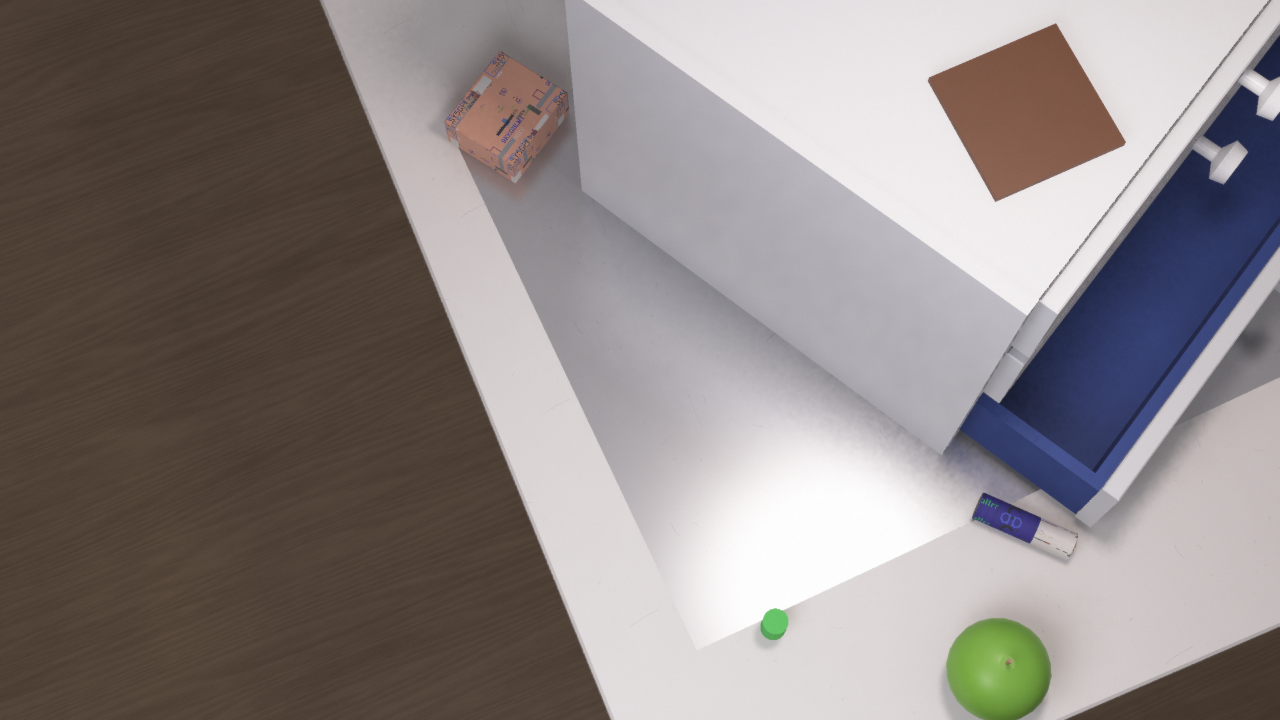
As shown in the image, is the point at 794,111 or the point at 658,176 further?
the point at 658,176

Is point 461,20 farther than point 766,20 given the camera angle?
Yes

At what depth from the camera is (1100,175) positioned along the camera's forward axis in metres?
0.940

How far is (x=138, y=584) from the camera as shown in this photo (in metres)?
1.936

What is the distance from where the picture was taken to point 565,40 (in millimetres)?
1276

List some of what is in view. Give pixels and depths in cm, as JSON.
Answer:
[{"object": "cap", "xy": [774, 624], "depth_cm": 112.7}, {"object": "battery", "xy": [1025, 526], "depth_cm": 115.2}]

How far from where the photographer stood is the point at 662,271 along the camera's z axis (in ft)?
4.015

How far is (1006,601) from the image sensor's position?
1.156 metres

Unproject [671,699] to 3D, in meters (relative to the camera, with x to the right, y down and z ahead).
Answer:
(0.020, 0.212, 1.138)

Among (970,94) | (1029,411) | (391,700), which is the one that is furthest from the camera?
(391,700)

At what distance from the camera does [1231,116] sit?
48.86 inches

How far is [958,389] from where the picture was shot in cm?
106.6

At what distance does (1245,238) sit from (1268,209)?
27 mm

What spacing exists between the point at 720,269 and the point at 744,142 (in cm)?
20.8

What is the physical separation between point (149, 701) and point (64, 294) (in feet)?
1.540

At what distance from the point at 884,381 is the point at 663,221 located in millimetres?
176

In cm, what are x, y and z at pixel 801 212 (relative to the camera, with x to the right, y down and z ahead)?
(8.9, -8.2, 100.7)

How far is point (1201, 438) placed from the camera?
1187mm
